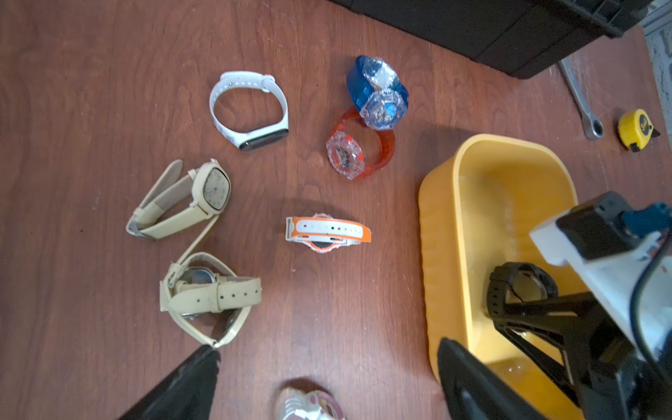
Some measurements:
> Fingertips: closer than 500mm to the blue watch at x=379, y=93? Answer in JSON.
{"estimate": true}
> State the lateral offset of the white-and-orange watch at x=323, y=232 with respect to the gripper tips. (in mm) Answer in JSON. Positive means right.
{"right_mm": -7}
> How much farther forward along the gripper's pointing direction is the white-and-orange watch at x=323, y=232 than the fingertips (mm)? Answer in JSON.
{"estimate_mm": 94}
